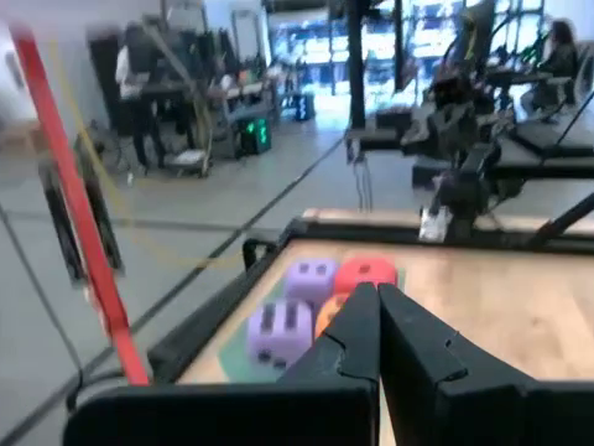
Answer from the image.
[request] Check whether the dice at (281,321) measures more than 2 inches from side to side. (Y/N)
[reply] Y.
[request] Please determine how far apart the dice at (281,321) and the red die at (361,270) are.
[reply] My estimate is 5.3 inches.
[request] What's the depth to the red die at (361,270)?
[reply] 21.9 inches from the camera.
